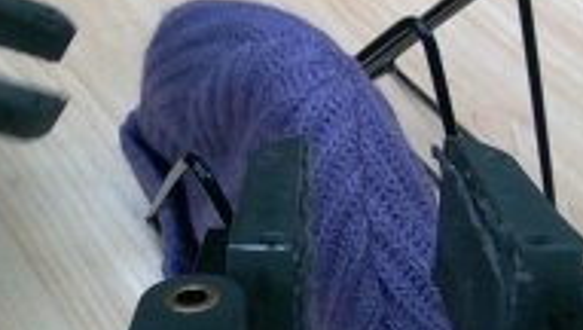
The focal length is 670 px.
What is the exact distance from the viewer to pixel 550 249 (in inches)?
2.86

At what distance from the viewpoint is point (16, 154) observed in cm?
35.7

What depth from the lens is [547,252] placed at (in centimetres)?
7.3

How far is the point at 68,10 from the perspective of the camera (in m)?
0.410

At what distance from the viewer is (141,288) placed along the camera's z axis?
315 mm

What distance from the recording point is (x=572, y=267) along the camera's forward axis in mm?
73

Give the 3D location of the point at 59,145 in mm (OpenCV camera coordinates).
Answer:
(-123, -11, 359)

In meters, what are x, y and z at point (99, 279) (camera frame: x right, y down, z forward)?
(-0.090, 0.054, 0.319)

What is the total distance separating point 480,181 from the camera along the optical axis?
8.9cm

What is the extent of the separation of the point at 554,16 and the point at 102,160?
0.273 metres

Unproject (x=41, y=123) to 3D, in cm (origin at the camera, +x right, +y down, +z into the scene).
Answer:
(-8.9, -1.5, 24.2)

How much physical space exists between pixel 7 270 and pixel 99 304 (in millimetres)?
50

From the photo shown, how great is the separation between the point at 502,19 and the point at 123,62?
22.4 cm

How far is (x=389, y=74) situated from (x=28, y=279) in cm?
21.3

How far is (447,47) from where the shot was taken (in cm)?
37.9

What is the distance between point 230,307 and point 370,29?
1.109ft

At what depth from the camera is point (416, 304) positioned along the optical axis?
14.2 centimetres
